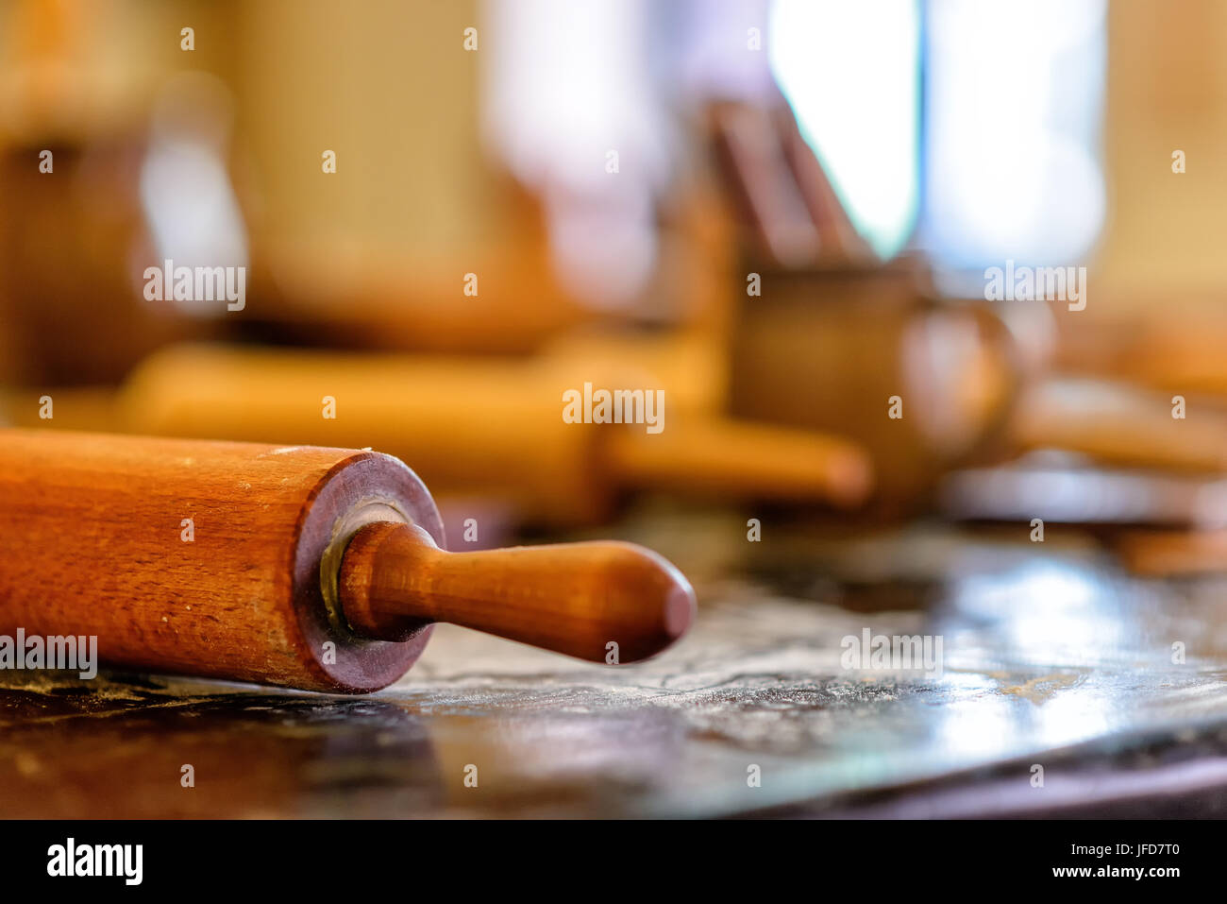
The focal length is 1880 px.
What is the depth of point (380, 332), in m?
1.046
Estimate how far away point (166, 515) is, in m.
0.441
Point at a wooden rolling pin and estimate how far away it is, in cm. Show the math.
Position in the image: (479, 422)
Edges: (0, 404), (865, 459)
Apparent span = sqrt((865 - 0)**2 + (459 - 404)**2) = 867 px
Actual span ~ 33.0 cm
Depth = focal length * actual span / apparent span = 1880 * 33.0 / 867 = 71.6 cm
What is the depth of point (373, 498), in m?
0.440
